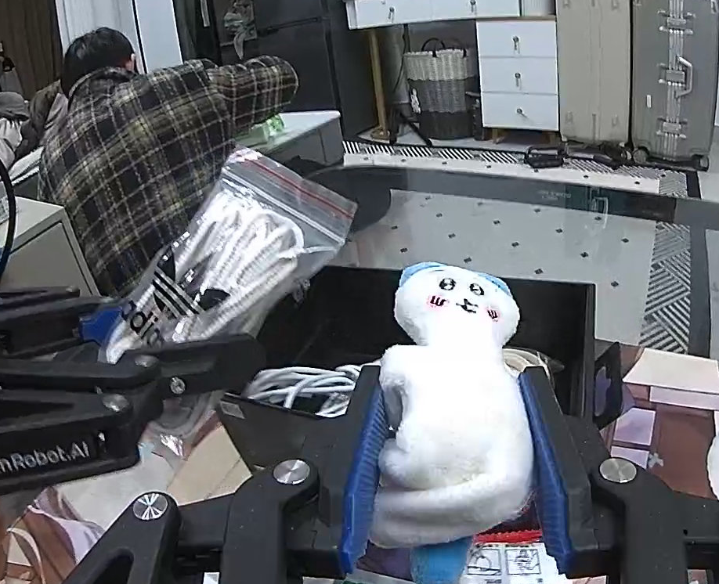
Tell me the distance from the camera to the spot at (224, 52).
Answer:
101.8 inches
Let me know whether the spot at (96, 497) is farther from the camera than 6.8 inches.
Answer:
Yes
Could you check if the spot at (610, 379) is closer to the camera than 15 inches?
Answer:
Yes
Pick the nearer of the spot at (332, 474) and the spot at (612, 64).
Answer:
The spot at (332, 474)
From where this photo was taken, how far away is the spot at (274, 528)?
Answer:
2.6 inches
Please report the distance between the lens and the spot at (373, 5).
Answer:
74.5 inches
